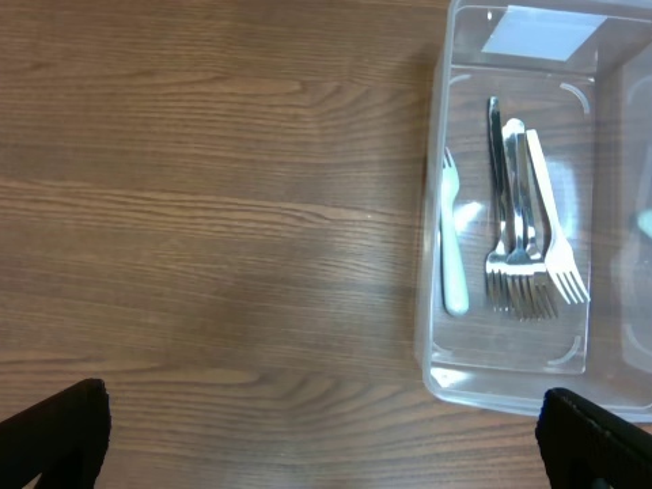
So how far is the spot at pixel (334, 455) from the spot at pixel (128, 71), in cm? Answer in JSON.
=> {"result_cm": 42.2}
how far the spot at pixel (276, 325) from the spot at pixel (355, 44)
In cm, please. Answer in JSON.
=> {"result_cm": 28.7}
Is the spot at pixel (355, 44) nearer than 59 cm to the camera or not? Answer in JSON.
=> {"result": true}
